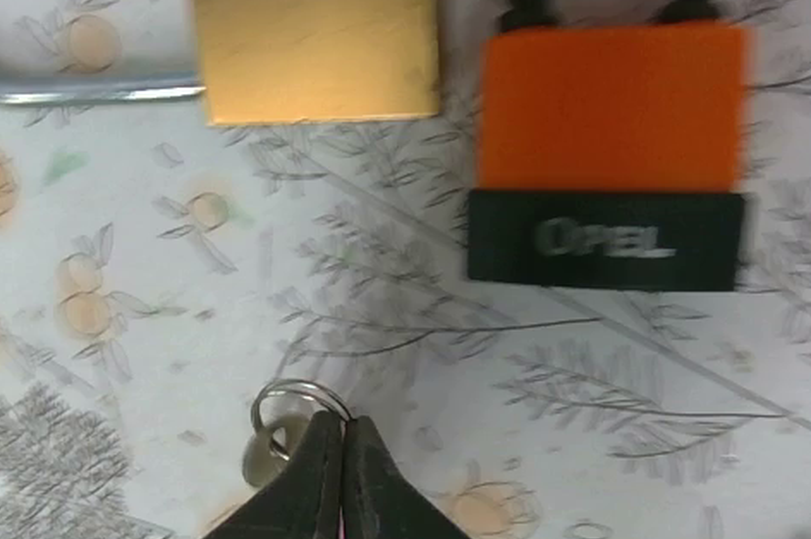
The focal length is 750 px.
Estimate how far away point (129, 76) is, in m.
0.16
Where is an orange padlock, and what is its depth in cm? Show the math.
Pixel: (607, 210)
Endpoints: (482, 100), (743, 106)
Span in pixels = √((743 - 482)² + (106 - 100)²) = 261 px
Actual span ≈ 4.0 cm
Distance from the camera = focal length × actual span / span in pixels = 750 × 4.0 / 261 = 11.5 cm
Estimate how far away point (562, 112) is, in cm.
11.9
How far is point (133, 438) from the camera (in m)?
0.18
